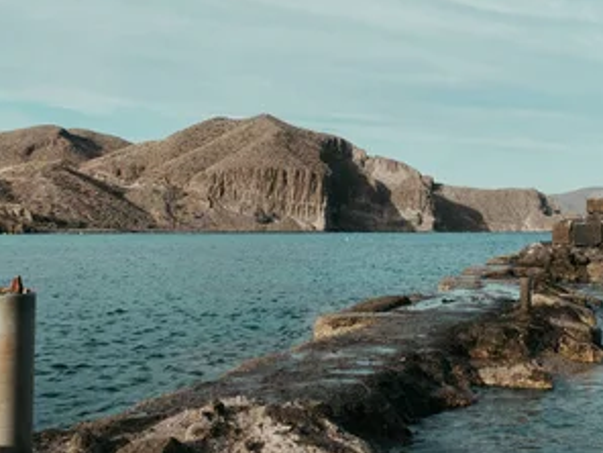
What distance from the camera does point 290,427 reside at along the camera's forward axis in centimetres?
716

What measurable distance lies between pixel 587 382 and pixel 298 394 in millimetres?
7633

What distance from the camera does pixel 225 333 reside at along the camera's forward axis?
28756 mm

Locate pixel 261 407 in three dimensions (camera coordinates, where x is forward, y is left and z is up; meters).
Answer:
(7.67, 0.36, -1.69)

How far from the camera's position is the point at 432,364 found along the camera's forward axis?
17550 millimetres

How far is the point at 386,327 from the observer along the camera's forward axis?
22.9m

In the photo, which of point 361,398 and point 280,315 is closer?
point 361,398

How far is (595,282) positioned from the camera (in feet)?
162

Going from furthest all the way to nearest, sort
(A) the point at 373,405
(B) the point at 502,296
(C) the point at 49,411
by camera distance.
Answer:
(B) the point at 502,296
(C) the point at 49,411
(A) the point at 373,405

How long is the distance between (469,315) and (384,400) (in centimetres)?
1284

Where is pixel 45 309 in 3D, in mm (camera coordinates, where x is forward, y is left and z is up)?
(35701, 10764, -3521)

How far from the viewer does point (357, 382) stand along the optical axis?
14.7m

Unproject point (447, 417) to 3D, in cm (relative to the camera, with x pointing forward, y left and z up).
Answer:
(1479, -269, -352)

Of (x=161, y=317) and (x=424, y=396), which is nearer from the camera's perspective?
(x=424, y=396)

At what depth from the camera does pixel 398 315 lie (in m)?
25.9

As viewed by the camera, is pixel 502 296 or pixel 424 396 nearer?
pixel 424 396

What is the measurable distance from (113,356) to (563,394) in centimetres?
1288

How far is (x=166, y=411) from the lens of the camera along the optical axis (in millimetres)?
12461

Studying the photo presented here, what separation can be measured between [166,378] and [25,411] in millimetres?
13209

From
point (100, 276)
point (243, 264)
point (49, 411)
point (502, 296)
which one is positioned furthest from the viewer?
point (243, 264)

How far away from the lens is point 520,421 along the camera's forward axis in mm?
14106

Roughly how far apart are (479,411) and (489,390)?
1.93 m

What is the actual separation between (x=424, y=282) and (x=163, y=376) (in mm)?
36983
